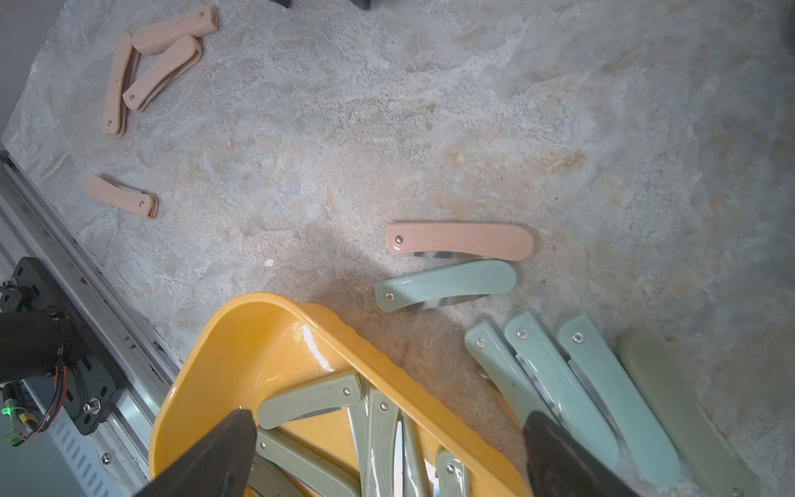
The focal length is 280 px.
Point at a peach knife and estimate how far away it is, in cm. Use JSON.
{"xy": [460, 241], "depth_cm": 19.6}
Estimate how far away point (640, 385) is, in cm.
16.4
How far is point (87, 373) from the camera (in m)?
0.289
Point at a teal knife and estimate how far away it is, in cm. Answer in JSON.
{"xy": [443, 286], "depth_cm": 19.7}
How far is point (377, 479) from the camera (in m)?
0.198
